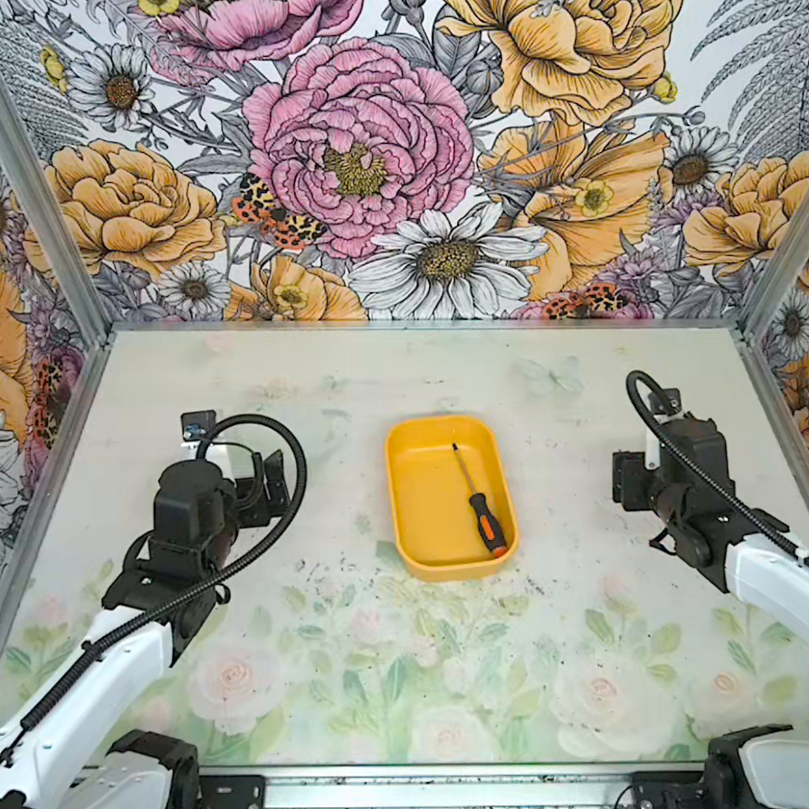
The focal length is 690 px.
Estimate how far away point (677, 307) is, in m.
1.265
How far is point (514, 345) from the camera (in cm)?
121.9
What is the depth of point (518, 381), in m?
1.169
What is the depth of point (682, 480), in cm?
70.5
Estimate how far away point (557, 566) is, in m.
0.945
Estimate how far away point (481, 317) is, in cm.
127.8
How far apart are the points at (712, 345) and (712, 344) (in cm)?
0.3
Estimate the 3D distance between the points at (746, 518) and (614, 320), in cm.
73.5
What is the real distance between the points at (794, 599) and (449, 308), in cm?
80.9
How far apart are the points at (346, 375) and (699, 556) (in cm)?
66.6
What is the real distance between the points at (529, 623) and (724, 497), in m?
0.379
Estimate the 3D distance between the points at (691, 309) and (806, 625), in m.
0.830
